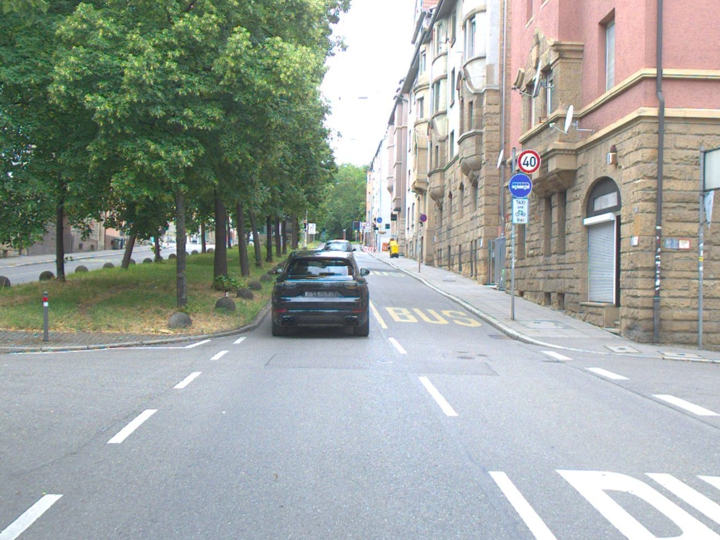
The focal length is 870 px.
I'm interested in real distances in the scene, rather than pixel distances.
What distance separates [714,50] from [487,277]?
19.3 m

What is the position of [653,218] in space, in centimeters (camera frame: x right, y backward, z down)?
(621, -1840, -105)

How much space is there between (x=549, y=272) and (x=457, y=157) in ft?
66.1

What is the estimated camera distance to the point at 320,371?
1170 centimetres

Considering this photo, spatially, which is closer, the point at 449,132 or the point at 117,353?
the point at 117,353

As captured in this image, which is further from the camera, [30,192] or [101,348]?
[30,192]

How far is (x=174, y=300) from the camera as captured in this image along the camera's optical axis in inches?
812

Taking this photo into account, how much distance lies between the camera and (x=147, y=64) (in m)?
16.2

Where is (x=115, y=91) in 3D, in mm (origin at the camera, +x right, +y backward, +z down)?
(-4645, -16469, -3235)

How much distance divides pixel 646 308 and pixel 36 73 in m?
14.7

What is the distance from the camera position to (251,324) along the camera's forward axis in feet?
63.4

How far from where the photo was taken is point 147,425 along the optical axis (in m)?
7.80

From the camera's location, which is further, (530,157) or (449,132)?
(449,132)

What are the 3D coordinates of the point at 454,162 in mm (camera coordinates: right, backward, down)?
(5094, -46606, -5489)

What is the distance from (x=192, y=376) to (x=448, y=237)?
38.5 meters

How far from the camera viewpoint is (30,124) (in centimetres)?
1772

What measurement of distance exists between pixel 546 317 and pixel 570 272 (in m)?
1.70

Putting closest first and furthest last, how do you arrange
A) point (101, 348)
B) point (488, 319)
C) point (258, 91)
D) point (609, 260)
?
point (101, 348) → point (258, 91) → point (609, 260) → point (488, 319)

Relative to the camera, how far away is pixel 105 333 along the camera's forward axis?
55.7 ft

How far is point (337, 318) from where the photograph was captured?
16.4 metres

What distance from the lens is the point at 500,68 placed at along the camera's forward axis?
1472 inches

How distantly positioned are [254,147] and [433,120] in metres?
34.4

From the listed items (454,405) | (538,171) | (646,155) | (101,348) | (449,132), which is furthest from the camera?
(449,132)
